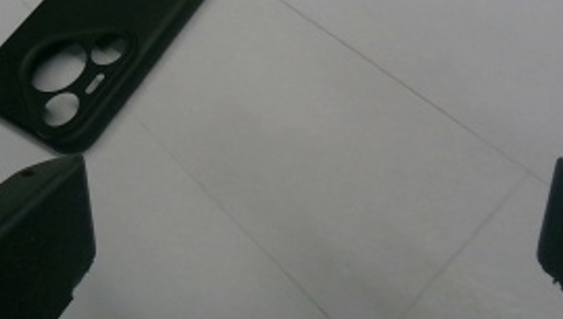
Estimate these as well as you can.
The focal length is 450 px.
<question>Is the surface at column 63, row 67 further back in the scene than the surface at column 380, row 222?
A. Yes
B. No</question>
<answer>A</answer>
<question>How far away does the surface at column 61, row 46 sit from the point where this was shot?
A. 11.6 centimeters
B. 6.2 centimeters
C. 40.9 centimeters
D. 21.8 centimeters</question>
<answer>D</answer>
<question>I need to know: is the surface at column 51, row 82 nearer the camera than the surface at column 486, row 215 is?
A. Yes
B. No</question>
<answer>B</answer>
